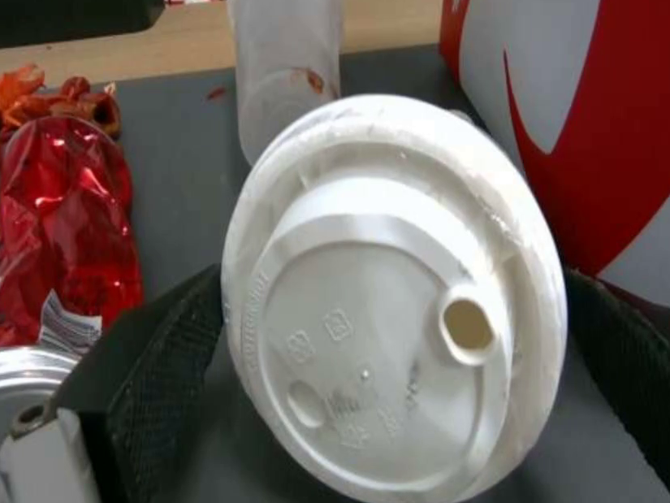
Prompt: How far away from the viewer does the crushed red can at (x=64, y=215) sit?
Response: 16.3 cm or so.

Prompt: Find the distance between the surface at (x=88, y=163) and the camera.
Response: It's roughly 19.0 cm from the lens.

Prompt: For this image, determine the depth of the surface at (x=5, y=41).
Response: It's 47.8 cm away.

